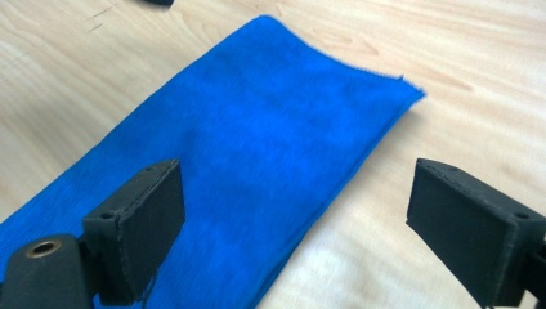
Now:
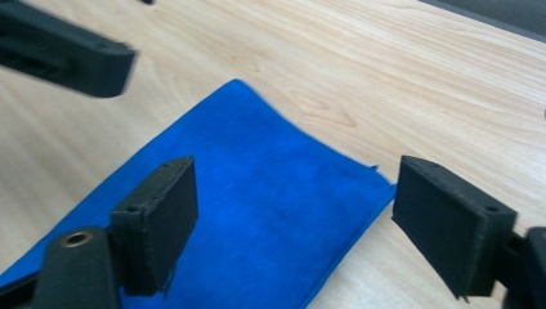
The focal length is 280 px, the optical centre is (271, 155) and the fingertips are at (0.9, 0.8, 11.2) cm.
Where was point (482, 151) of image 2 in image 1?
[505, 67]
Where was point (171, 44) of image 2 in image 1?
out of view
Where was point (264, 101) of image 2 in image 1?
[290, 31]
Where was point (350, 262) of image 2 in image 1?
[370, 164]
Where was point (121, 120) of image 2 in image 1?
[156, 61]
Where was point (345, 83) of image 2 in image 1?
[365, 20]
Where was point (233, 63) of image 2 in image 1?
[257, 11]
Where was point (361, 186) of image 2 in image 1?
[386, 95]
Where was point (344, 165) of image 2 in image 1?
[369, 79]
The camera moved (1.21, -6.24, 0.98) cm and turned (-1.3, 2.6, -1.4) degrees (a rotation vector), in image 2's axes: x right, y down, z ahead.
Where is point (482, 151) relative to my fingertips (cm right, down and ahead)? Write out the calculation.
In image 1: (505, 67)
Lens distortion: small
With the camera's turn undone = (505, 67) rotated by (1.3, -2.6, 1.4) degrees = (488, 69)
Disparity in y = 69 - 151 = -82 px
Pixels from centre = 69 - 155 = -86 px
Depth = (focal length * move down - pixels from centre * move ahead) / disparity = (280 * (-6.24) - (-86) * 0.98) / (-82) = (-1747.2 - (-84.28)) / (-82) = -1662.92 / (-82) = 20.3 cm
Right of the camera = (x - centre x) * depth / focal length = (482 - 271) * 20.3 / 280 = 15.3 cm
Down from the camera = (y - centre y) * depth / focal length = (151 - 155) * 20.3 / 280 = -0.3 cm
Offset = (right, down, depth) - fingertips = (15.3, -0.3, 20.3) - (0.9, 0.8, 11.2) = (14.4, -1.1, 9.1) cm
Is that point where the fingertips would close? no
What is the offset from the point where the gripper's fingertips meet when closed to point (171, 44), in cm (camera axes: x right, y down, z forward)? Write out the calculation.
In image 1: out of view, so can't triangulate
Depth by eye ≈ 27.6 cm
Right of the camera = (x - centre x) * depth / focal length = (171 - 271) * 27.6 / 280 = -9.9 cm
Down from the camera = (y - centre y) * depth / focal length = (44 - 155) * 27.6 / 280 = -10.9 cm
Offset = (right, down, depth) - fingertips = (-9.9, -10.9, 27.6) - (0.9, 0.8, 11.2) = (-10.8, -11.7, 16.4) cm
Is that point where the fingertips would close? no
